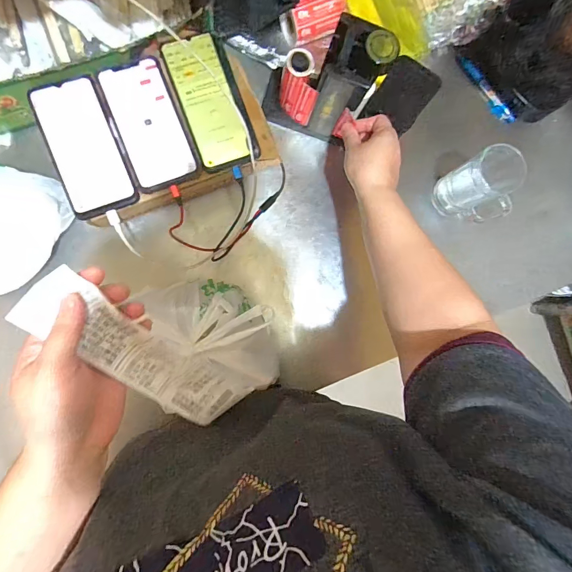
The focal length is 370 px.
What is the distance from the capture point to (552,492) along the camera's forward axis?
0.626ft

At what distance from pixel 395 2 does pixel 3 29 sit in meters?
0.528

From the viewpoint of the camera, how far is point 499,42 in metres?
0.643

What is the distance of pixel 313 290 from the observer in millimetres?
562

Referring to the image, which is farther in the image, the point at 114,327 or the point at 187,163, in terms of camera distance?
the point at 187,163

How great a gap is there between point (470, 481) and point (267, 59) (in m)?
0.585

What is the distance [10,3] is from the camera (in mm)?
442

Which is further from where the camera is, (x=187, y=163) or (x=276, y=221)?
(x=276, y=221)

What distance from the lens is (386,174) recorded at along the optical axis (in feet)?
1.494

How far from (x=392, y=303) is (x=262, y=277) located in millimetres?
219

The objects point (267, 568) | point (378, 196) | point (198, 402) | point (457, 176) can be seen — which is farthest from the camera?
point (457, 176)

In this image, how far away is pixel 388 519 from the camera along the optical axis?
0.209m

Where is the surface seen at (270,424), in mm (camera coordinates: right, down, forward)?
(-15, 130, 349)

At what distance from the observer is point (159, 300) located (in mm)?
433

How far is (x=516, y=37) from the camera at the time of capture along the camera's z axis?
0.622 meters

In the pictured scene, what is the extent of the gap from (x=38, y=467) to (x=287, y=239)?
405 mm

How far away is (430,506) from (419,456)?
3.6 centimetres

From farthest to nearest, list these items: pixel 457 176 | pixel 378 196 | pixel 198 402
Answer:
pixel 457 176 > pixel 378 196 > pixel 198 402

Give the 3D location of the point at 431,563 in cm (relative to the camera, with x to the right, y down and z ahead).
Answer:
(7.1, 13.6, 18.2)

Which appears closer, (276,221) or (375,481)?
(375,481)

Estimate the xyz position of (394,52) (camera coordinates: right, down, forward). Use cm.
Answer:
(12.1, -26.0, 41.4)

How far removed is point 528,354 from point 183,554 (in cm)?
204.1

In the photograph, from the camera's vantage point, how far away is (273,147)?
497mm
